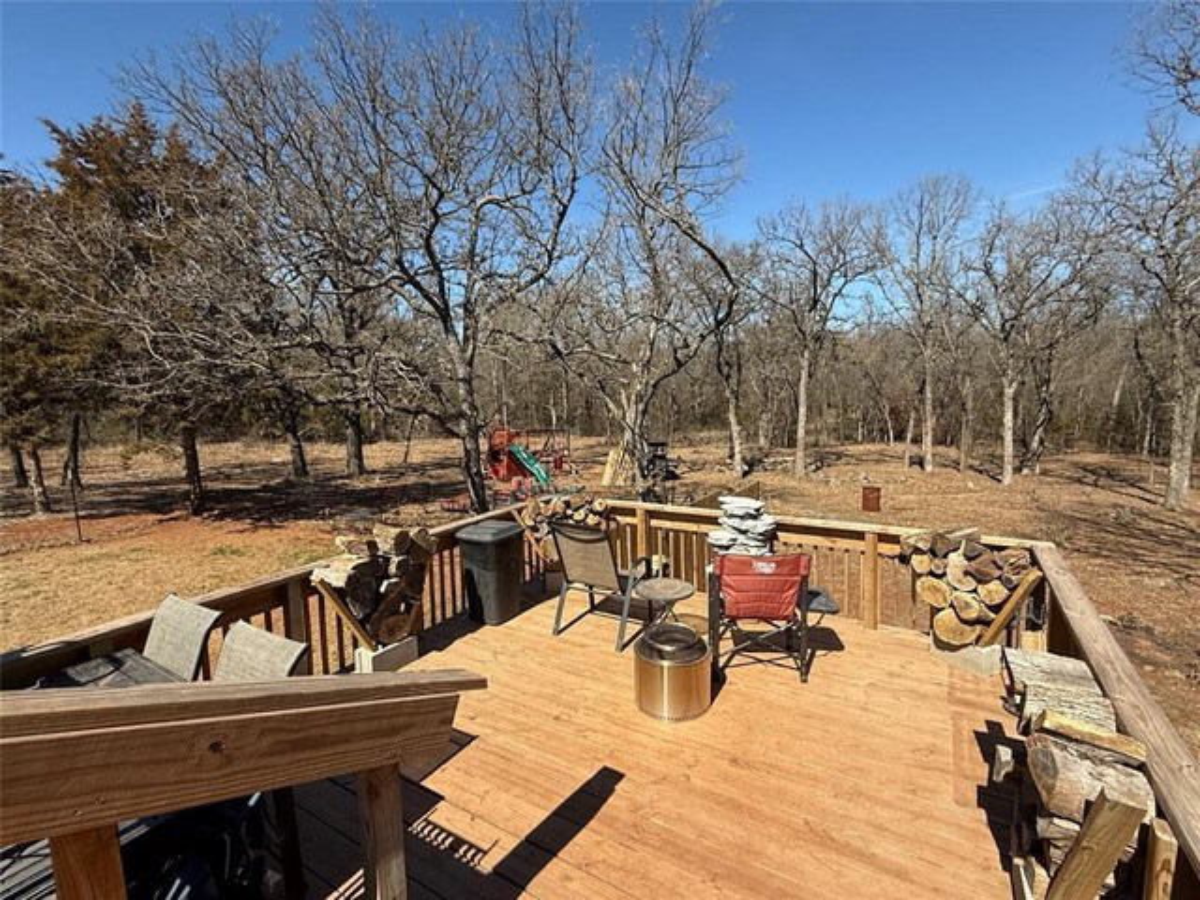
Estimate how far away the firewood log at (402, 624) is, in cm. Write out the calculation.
Opposite edges: (378, 637), (421, 614)
Physical size ≈ 32.2 cm
Size in the image = √((421 - 378)² + (637 - 614)²) = 49 px
Focal length ≈ 590 px
Depth = focal length · physical size / size in the image = 590 · 32.2 / 49 = 387.7 cm
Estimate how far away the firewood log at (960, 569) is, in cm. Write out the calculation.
Opposite edges: (951, 552), (966, 591)
Physical size ≈ 27.4 cm
Size in the image = √((966 - 951)² + (591 - 552)²) = 42 px
Depth = focal length · physical size / size in the image = 590 · 27.4 / 42 = 384.9 cm
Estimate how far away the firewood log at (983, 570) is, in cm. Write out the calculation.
Opposite edges: (968, 574), (996, 562)
Physical size ≈ 19.5 cm
Size in the image = √((996 - 968)² + (574 - 562)²) = 30 px
Depth = focal length · physical size / size in the image = 590 · 19.5 / 30 = 383.5 cm
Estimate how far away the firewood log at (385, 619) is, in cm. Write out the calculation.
Opposite edges: (386, 594), (385, 644)
Physical size ≈ 32.0 cm
Size in the image = √((386 - 385)² + (644 - 594)²) = 50 px
Depth = focal length · physical size / size in the image = 590 · 32.0 / 50 = 377.6 cm
